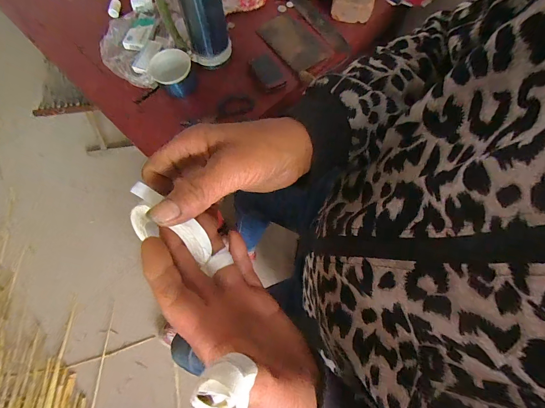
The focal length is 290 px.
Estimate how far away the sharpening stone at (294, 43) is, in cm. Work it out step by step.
Opposite edges: (271, 19), (316, 65)
True size ≈ 16.9 cm
Size in the image = √((316 - 271)² + (65 - 19)²) = 64 px
Distance = focal length · true size / size in the image = 290 · 16.9 / 64 = 76.6 cm
